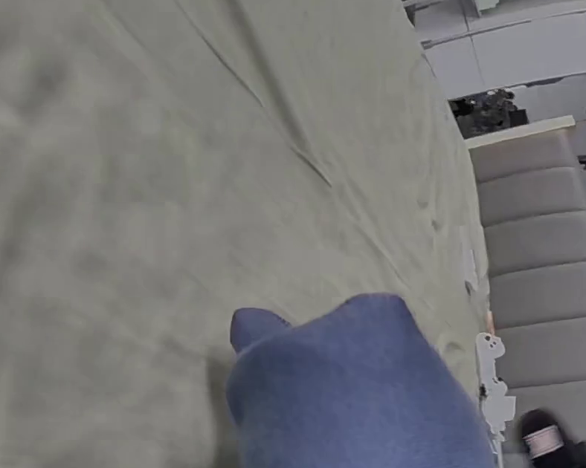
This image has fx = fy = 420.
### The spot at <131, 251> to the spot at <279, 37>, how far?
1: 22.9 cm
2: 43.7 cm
1

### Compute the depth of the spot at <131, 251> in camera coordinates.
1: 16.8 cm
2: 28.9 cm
1

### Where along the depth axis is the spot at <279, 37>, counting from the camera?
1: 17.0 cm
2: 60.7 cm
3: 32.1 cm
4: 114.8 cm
3

